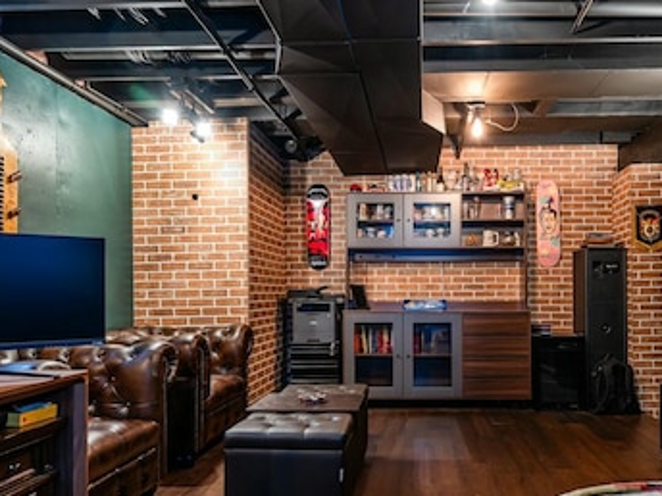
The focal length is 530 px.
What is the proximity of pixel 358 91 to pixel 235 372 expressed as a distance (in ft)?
8.24

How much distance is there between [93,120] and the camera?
4768 mm

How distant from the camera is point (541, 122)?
4.96 meters

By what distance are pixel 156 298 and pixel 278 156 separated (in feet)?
6.58

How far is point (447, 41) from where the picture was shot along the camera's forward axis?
10.9 ft

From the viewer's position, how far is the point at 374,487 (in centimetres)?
313

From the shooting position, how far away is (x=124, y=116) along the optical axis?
5.13 metres

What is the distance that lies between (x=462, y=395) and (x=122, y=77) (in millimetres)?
4025

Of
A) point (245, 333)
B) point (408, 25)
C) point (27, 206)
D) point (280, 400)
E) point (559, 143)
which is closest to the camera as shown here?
point (408, 25)

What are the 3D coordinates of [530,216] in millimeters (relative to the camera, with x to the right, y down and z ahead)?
(2206, -346, 5575)

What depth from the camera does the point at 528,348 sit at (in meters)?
4.99

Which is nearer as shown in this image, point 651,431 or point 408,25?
point 408,25

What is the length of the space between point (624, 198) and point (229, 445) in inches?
178

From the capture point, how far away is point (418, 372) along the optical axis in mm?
5311

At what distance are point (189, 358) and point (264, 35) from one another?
2.18m

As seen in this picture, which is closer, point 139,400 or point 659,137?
point 139,400

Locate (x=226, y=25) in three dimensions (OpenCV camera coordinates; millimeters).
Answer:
(-618, -1374, 3550)

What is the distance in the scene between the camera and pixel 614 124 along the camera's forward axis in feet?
16.1

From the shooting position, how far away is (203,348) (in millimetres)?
3874

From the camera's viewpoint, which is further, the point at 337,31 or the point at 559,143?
the point at 559,143

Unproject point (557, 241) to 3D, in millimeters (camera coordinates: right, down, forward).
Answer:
(2499, -74, 5513)

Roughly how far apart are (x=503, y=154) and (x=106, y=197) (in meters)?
3.94

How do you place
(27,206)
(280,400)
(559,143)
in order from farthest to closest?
1. (559,143)
2. (27,206)
3. (280,400)
